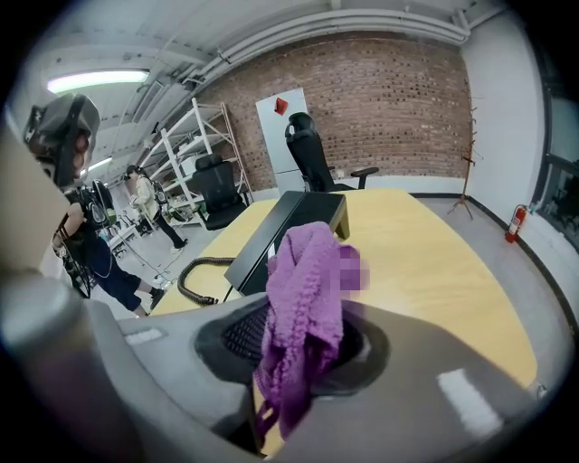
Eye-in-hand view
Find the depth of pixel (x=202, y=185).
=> around 1.44m
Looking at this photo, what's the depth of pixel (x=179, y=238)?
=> around 1.95m
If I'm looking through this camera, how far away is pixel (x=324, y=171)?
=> around 0.83m
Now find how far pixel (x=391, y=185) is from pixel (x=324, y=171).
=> around 1.58m
